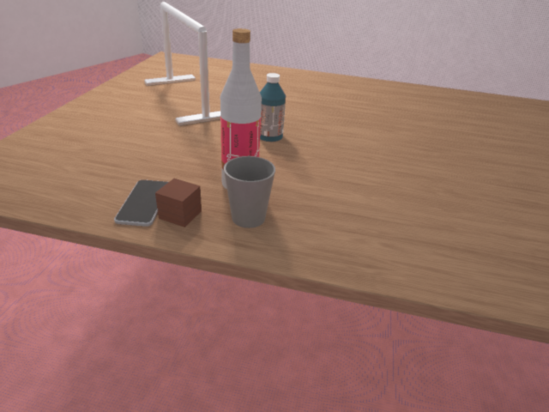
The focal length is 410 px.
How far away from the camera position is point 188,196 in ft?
2.344

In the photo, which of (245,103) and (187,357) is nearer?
(245,103)

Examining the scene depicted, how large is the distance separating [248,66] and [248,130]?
111 mm

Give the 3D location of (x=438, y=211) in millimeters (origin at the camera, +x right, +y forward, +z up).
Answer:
(327, 819, -11)

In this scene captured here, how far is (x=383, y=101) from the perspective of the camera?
130.5 cm

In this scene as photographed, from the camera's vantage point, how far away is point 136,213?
0.746m

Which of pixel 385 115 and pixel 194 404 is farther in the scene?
pixel 194 404

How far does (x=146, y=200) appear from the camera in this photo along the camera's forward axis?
78.0 cm

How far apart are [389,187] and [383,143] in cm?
21.4

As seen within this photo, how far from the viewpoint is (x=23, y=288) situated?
1.714 metres

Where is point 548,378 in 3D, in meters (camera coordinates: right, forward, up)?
(1.004, 1.508, -0.630)

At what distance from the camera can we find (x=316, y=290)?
2.139 feet

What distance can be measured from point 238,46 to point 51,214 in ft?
1.468

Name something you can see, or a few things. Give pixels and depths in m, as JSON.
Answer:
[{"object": "bottle", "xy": [272, 110], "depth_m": 0.981}, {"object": "block", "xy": [178, 202], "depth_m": 0.705}, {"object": "cup", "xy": [249, 193], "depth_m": 0.687}]

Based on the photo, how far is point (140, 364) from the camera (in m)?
1.461

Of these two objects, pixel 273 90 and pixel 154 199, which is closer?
pixel 154 199

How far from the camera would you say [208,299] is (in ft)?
5.656

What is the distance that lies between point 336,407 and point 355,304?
47.2cm
